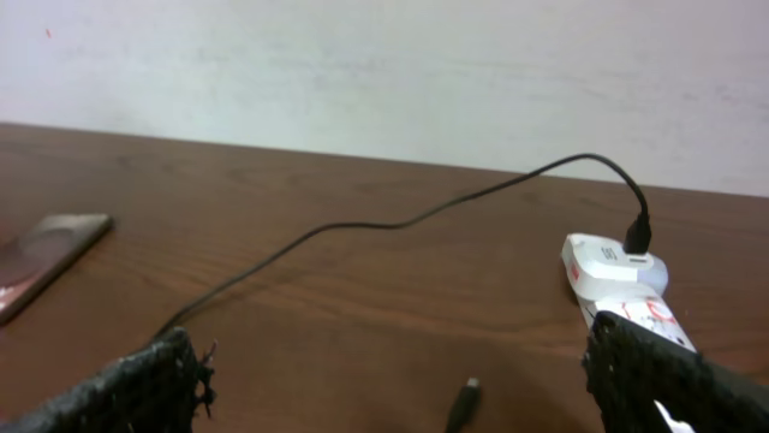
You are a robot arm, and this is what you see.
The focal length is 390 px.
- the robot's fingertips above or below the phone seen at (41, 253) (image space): below
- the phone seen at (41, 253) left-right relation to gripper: left
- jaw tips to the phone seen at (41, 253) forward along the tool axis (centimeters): 25.8
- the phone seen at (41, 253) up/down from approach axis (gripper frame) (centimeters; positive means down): 12.3
